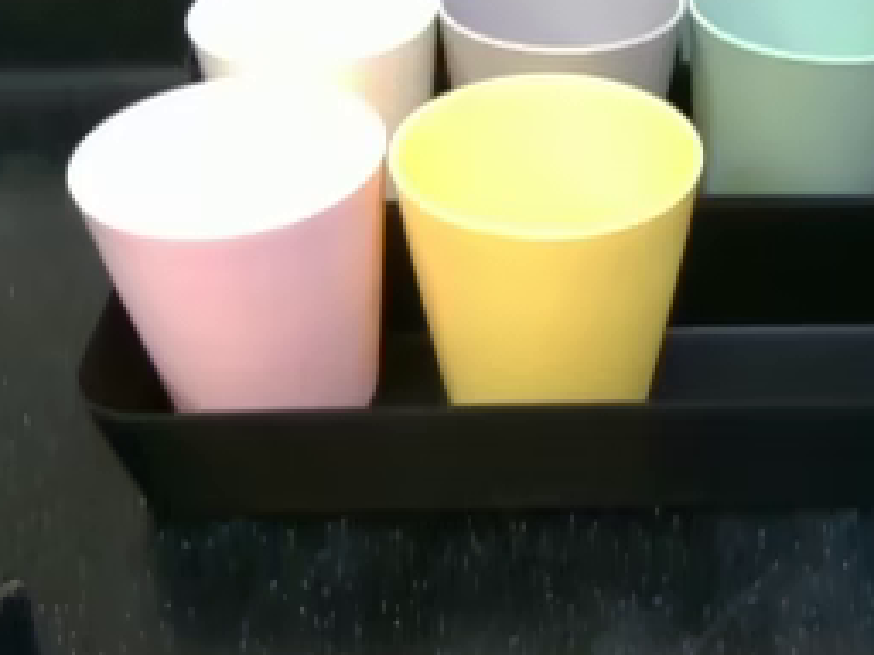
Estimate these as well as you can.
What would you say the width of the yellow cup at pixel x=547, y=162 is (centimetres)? 6.4 centimetres
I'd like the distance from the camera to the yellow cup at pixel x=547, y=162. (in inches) 11.8 inches
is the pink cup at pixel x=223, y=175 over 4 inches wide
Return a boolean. False
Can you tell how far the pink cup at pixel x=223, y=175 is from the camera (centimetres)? 29.0 centimetres
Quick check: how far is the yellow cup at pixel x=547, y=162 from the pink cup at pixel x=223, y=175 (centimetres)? 8.6 centimetres
